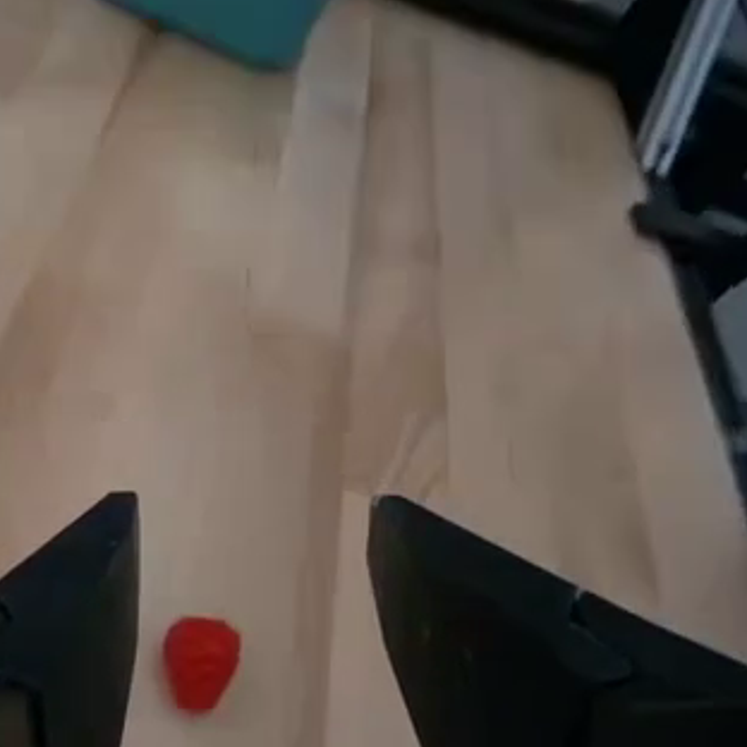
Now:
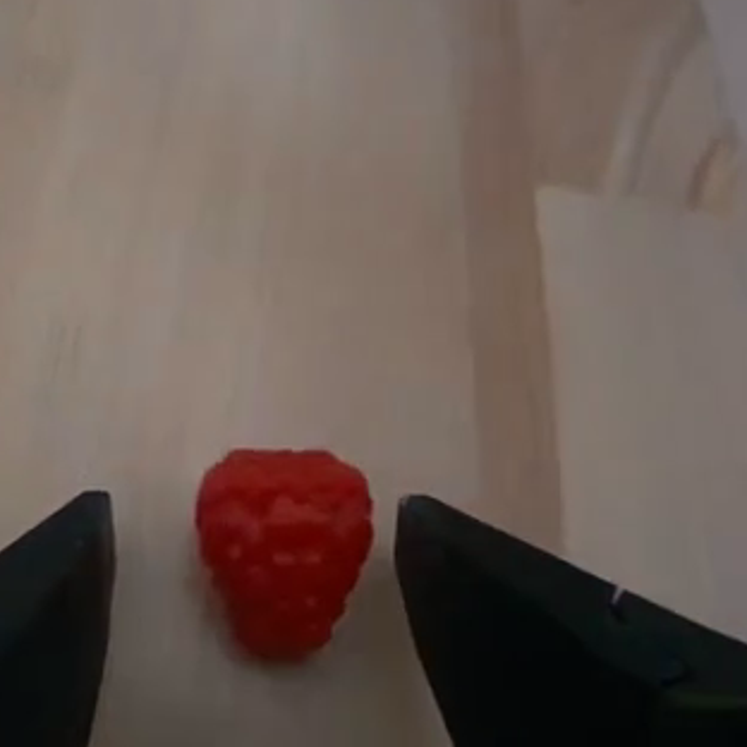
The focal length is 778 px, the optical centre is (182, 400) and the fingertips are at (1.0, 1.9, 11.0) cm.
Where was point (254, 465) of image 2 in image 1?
[192, 625]
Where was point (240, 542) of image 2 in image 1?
[183, 659]
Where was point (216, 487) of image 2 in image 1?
[174, 633]
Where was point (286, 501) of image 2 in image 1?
[205, 643]
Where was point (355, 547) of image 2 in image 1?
[234, 662]
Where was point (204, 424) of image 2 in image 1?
[171, 596]
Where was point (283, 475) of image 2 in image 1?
[205, 631]
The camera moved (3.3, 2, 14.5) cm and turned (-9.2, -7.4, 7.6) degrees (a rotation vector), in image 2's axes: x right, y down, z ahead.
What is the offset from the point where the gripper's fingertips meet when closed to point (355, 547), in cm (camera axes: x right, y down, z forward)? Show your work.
Same point in image 1: (234, 662)
Lens distortion: small, but the point shifts too little to triangulate reliably
Depth by eye ≈ 10.2 cm
Right of the camera = (x - centre x) × depth / focal length = (355 - 182) × 10.2 / 778 = 2.3 cm
Down from the camera = (y - centre y) × depth / focal length = (547 - 400) × 10.2 / 778 = 1.9 cm
From the fingertips = (right, down, depth) - fingertips = (2.3, 1.9, 10.2) - (1.0, 1.9, 11.0) = (1.3, 0.0, -0.8) cm
Between the fingers? yes
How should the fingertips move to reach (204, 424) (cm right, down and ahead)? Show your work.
Same point in image 1: (171, 596)
Lens distortion: small
Without the rotation = (171, 596) rotated by (9.2, 7.4, -7.6) degrees = (288, 462)
Disparity in x = 288 - 204 = 84 px
Pixels from centre = 288 - 182 = 106 px
Depth = (focal length × move right - pixels from centre × move ahead) / disparity = (778 × 3.3 - 106 × 14.5) / 84 = (2567.4 - 1537) / 84 = 1030.4 / 84 = 12.3 cm
Right of the camera = (x - centre x) × depth / focal length = (204 - 182) × 12.3 / 778 = 0.3 cm
Down from the camera = (y - centre y) × depth / focal length = (424 - 400) × 12.3 / 778 = 0.4 cm
From the fingertips = (right, down, depth) - fingertips = (0.3, 0.4, 12.3) - (1.0, 1.9, 11.0) = (-0.7, -1.5, 1.3) cm
Between the fingers? no
